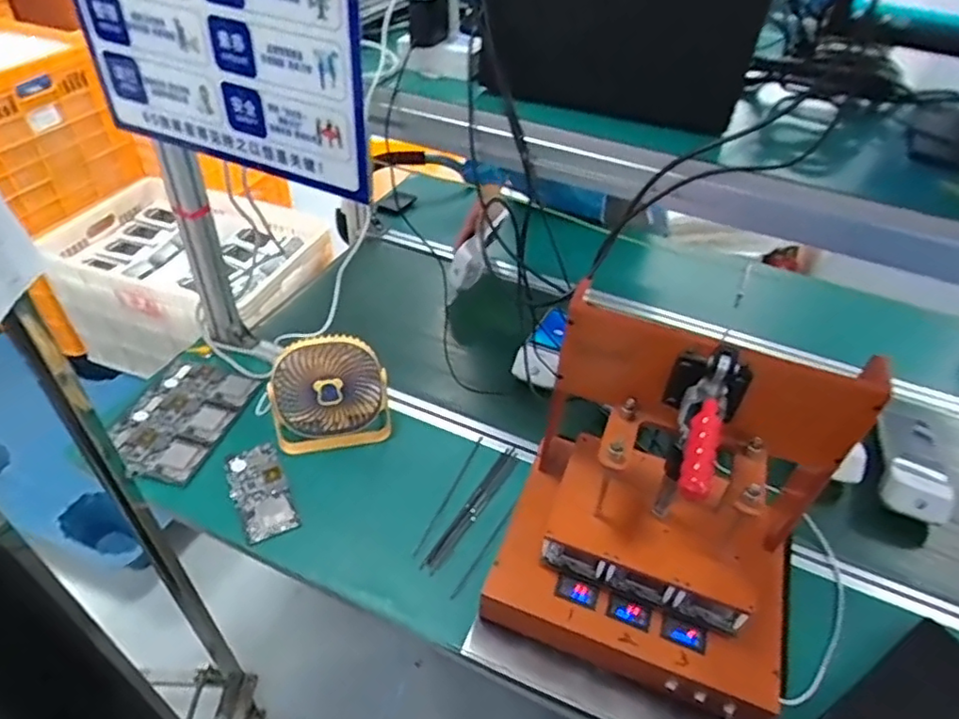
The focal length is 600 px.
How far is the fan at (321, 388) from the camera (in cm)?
88.8
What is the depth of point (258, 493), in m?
0.839
